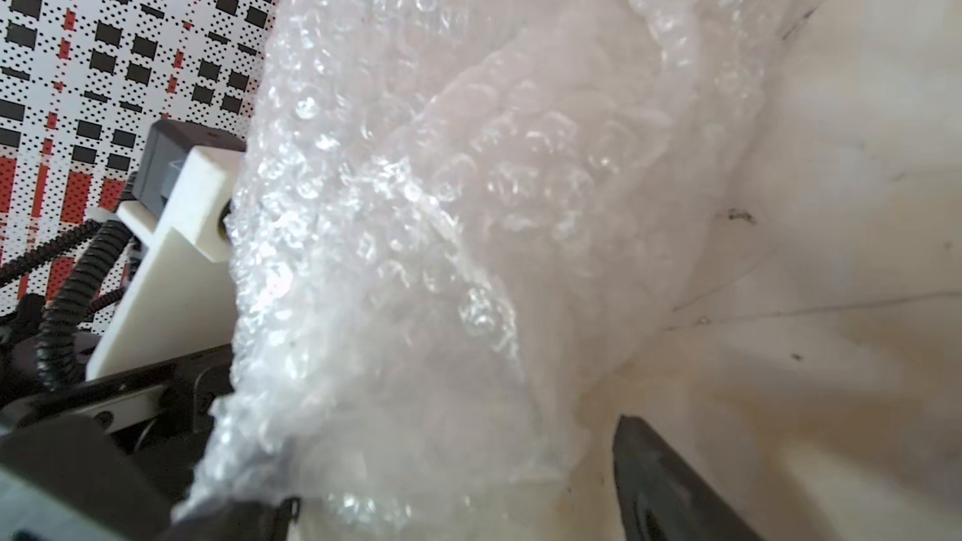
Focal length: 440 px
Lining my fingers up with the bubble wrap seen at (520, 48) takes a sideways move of 0.015 m to the right.
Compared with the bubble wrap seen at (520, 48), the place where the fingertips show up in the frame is lower.
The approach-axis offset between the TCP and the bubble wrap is 0.032 m.
